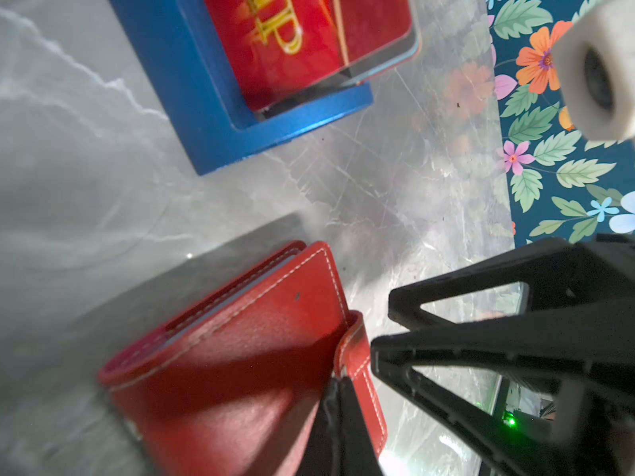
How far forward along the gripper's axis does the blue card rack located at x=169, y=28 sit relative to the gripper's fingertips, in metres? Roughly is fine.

~0.02m

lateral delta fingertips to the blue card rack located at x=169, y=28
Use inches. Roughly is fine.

left 2in

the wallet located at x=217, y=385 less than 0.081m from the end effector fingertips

yep

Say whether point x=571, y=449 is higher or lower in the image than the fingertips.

lower

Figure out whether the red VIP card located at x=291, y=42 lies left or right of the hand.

left

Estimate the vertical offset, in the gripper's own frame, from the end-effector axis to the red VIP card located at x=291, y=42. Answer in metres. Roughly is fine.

up 0.10m

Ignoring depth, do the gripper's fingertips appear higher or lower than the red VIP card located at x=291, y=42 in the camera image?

lower

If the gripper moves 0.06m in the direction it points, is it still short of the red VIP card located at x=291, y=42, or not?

nope

